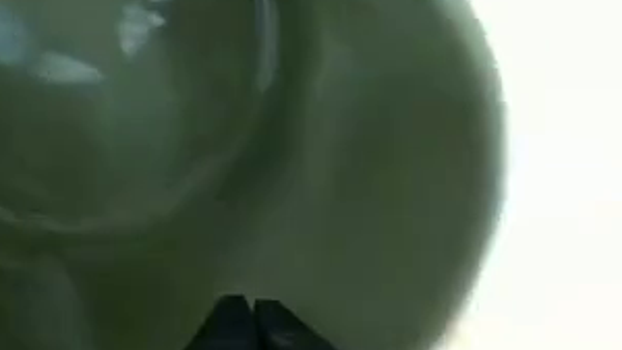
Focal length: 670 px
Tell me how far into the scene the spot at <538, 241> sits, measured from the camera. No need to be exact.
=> It's roughly 167 millimeters from the lens.
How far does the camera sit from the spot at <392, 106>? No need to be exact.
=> Estimated at 130 millimeters.
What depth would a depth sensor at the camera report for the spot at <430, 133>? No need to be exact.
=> Maybe 130 millimeters.
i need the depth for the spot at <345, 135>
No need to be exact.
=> About 134 millimeters.
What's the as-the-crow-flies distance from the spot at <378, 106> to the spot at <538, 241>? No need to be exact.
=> 61 millimeters or so.
